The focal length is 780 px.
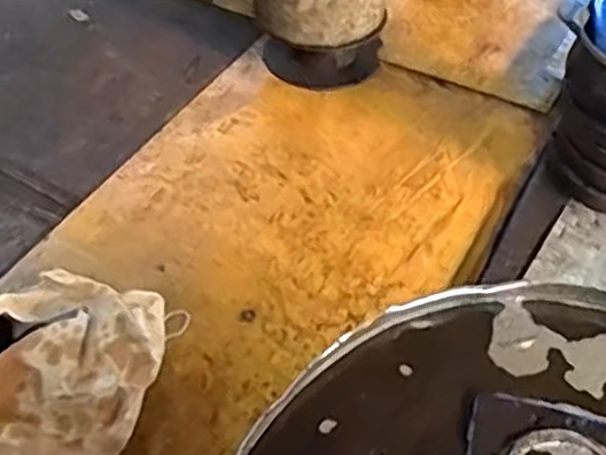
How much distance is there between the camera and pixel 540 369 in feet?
2.30

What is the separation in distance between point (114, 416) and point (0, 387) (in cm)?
15.4

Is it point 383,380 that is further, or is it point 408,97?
point 408,97

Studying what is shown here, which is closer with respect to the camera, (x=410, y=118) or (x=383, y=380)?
(x=383, y=380)

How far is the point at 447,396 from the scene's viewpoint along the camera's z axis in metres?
0.69

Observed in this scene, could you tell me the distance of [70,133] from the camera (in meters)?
1.50

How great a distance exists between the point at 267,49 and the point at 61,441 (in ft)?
3.08

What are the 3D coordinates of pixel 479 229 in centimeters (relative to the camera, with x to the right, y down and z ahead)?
(30.7, 0.3, 133.7)

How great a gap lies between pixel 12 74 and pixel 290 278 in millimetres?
763

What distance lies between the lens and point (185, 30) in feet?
5.59

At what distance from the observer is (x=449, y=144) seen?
1.48 metres

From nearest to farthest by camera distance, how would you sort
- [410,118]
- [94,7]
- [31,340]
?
[31,340] → [410,118] → [94,7]

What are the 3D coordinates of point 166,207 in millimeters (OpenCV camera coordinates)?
(-236, -36, 1380)

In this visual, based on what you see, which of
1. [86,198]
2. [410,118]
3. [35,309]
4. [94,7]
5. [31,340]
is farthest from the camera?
[94,7]

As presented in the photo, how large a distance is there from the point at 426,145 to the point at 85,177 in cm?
63.1

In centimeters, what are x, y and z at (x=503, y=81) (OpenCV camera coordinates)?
(42.4, -31.0, 161.1)

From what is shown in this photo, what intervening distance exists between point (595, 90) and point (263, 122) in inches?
24.93

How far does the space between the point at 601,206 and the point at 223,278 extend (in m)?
0.65

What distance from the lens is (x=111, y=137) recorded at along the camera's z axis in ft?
4.91

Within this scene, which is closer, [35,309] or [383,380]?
[383,380]

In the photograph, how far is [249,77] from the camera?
1620mm

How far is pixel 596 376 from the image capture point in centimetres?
69.7

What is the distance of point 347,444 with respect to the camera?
2.178 feet
